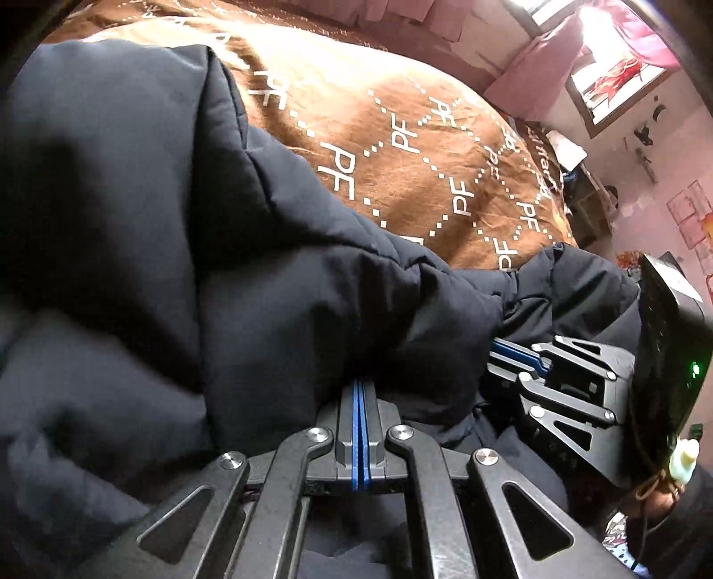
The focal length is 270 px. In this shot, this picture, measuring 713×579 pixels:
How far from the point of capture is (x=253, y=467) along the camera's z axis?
0.065 metres

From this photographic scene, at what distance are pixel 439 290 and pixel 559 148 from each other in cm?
139.6

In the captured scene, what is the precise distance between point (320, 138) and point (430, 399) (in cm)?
15.3

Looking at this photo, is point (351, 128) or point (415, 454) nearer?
point (415, 454)

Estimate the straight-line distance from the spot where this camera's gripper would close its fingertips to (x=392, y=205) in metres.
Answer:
0.107

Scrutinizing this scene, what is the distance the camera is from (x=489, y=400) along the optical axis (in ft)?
0.413

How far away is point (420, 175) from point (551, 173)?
1004mm

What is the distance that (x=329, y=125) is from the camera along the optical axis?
14.4 centimetres

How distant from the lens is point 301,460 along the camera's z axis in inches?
2.56

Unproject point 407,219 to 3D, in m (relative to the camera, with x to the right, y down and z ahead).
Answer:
(0.035, -0.057, 0.165)

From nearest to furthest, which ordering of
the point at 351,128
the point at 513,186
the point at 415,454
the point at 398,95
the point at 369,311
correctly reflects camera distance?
the point at 415,454 → the point at 369,311 → the point at 351,128 → the point at 398,95 → the point at 513,186

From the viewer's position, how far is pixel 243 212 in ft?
0.213

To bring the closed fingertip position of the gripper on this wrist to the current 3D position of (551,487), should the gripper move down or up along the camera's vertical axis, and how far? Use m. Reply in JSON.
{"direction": "down", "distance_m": 0.039}

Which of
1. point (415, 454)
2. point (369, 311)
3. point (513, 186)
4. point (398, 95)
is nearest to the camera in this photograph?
point (415, 454)

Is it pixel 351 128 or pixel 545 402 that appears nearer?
pixel 545 402

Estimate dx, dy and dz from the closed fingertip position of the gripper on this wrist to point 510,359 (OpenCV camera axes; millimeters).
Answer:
(90, -7, 5)

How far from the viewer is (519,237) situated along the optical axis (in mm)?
214

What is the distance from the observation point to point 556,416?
93mm

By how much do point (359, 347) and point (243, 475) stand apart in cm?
6.0

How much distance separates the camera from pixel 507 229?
21.1 centimetres

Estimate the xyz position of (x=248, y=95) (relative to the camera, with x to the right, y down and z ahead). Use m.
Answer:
(-0.062, -0.127, 0.117)

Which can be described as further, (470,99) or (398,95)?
(470,99)

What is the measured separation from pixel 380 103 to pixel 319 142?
0.078 metres

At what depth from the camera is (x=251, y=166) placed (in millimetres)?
62

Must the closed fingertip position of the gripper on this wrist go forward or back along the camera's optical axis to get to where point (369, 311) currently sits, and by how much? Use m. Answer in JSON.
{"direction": "back", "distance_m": 0.037}

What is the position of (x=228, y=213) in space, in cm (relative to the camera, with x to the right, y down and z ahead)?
(-3.3, -2.5, 6.4)

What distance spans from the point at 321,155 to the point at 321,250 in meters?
0.095
